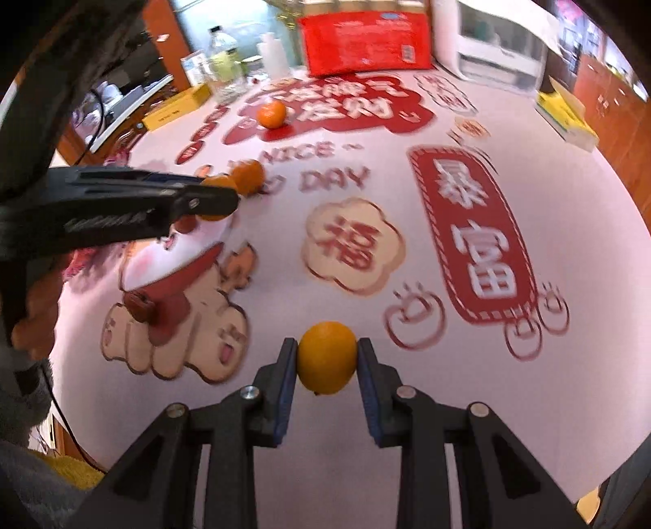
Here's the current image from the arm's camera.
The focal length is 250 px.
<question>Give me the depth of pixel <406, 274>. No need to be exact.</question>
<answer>18 centimetres</answer>
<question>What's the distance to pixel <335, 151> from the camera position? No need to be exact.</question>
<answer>25 centimetres</answer>
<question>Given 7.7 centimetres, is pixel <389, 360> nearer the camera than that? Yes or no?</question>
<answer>no</answer>
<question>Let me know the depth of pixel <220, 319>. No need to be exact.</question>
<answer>18 centimetres</answer>
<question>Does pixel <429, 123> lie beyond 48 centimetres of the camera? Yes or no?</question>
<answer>no</answer>
